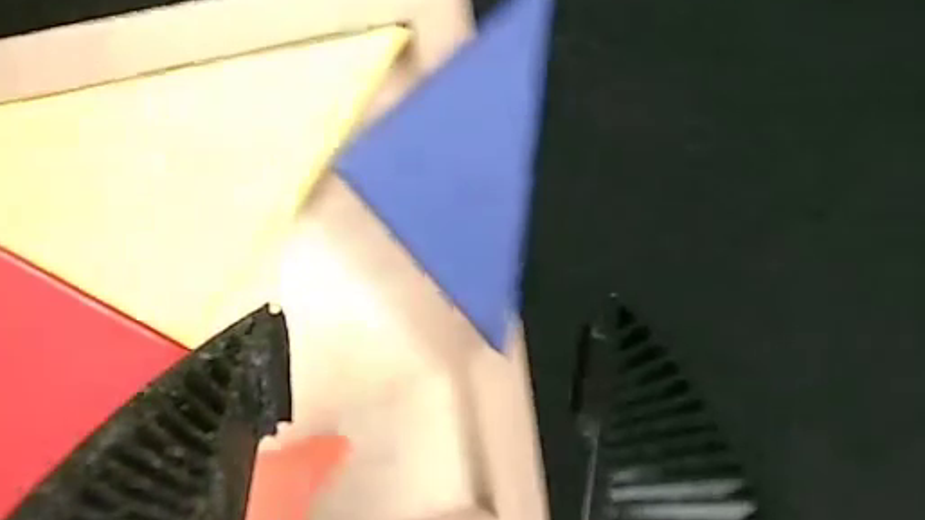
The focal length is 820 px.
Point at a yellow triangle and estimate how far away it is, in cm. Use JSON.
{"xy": [148, 189], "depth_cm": 15.6}
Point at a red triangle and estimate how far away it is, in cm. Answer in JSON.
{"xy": [13, 364], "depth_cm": 15.8}
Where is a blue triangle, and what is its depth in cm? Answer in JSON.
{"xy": [441, 166], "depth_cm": 16.2}
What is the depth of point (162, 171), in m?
0.16
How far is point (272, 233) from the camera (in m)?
0.16
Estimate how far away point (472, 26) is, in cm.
16.1
